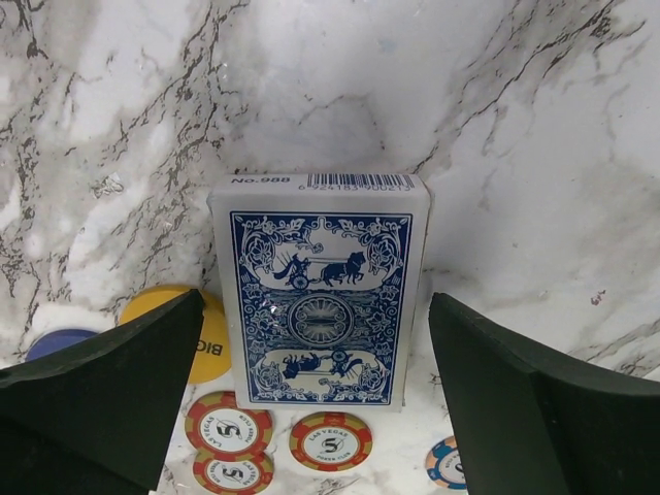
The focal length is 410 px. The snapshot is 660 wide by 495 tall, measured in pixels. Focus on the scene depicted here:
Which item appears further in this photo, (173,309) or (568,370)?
(173,309)

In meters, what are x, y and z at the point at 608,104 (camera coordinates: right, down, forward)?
(0.086, -0.046, 0.124)

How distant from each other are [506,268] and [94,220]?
15.1 cm

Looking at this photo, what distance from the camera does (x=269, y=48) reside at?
11.7cm

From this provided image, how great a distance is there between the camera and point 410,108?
4.91 inches

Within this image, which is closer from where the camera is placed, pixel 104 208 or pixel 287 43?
pixel 287 43

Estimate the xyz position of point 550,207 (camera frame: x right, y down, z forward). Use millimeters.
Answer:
(76, -16, 140)

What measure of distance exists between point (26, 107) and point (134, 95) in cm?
3.5

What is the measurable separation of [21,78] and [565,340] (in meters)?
0.216

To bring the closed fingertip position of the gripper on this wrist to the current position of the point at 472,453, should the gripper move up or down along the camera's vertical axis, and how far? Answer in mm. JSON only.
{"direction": "down", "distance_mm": 33}

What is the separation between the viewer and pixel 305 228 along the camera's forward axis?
123mm

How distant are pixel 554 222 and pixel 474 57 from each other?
0.211 ft

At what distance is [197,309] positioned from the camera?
14.3 cm

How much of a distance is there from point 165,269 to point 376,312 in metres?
0.080

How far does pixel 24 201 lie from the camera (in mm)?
138

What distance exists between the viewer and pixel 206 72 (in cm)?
12.0

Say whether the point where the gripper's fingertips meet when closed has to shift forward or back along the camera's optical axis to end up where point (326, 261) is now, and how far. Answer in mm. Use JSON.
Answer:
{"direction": "back", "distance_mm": 21}

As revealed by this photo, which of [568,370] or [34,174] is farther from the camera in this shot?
[34,174]

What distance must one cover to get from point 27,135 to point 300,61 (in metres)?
0.090

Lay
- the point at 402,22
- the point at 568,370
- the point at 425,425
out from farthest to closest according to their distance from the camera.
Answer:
the point at 425,425 > the point at 402,22 > the point at 568,370

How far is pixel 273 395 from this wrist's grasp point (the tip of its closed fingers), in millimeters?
40

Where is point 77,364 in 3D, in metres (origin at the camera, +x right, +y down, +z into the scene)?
(-0.052, 0.023, 0.081)

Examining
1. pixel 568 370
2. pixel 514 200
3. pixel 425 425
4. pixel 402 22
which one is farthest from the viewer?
pixel 425 425

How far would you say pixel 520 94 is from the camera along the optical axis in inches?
4.84

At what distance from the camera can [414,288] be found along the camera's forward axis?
13.3 centimetres

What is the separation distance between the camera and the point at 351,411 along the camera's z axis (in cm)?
18.6

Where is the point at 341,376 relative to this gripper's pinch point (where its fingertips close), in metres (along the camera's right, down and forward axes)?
(0.010, 0.027, 0.001)
